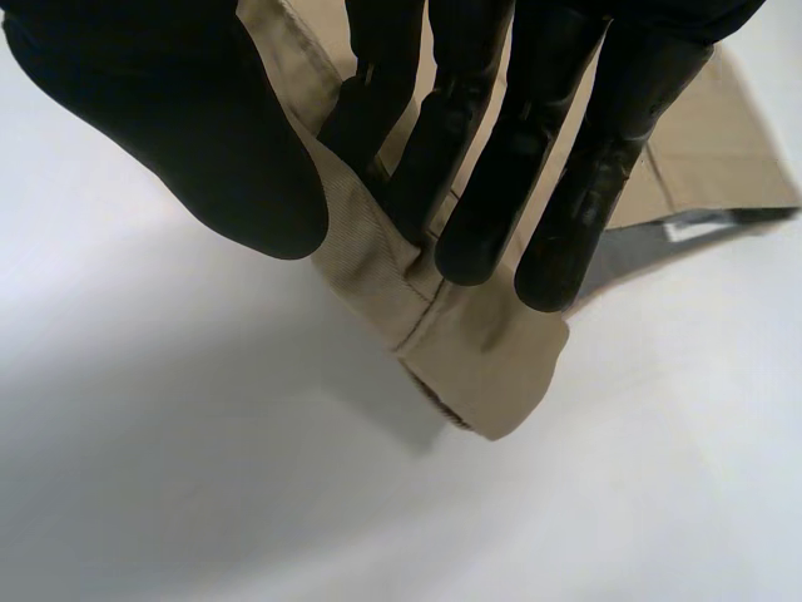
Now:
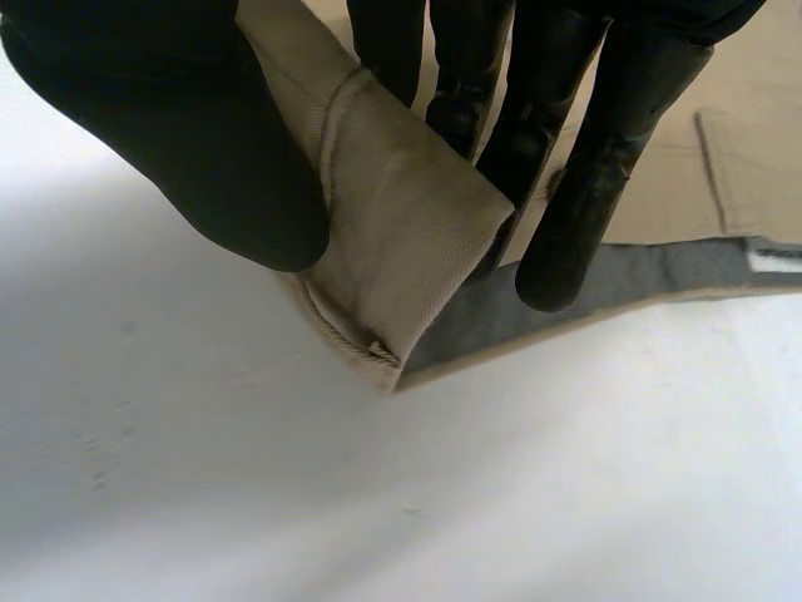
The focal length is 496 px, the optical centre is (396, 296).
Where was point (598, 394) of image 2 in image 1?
[584, 512]
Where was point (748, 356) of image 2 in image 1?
[708, 472]
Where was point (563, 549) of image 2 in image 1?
out of view
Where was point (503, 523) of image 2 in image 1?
out of view
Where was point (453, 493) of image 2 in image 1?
out of view
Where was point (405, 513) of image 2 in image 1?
out of view
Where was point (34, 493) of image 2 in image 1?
out of view
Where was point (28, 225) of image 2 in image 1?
[134, 388]
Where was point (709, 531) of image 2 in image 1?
out of view
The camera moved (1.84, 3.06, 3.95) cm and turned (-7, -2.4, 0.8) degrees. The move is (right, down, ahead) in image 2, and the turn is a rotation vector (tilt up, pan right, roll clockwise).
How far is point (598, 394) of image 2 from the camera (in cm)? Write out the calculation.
Match in image 1: (584, 512)
Lens distortion: small
Without the rotation = (584, 512) rotated by (7, 2.4, -0.8) degrees = (602, 443)
Shift in y = 443 - 394 = 49 px
Pixels from centre = 443 - 296 = 147 px
Depth = (focal length × move down - pixels from centre × move ahead) / shift = (496 × 3.06 - 147 × 3.95) / 49 = (1517.76 - 580.65) / 49 = 937.11 / 49 = 19.1 cm
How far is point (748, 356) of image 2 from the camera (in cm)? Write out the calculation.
Match in image 1: (708, 472)
Lens distortion: small
Without the rotation = (708, 472) rotated by (7, 2.4, -0.8) degrees = (728, 406)
Shift in y = 406 - 356 = 50 px
Pixels from centre = 406 - 296 = 110 px
Depth = (focal length × move down - pixels from centre × move ahead) / shift = (496 × 3.06 - 110 × 3.95) / 50 = (1517.76 - 434.5) / 50 = 1083.26 / 50 = 21.7 cm
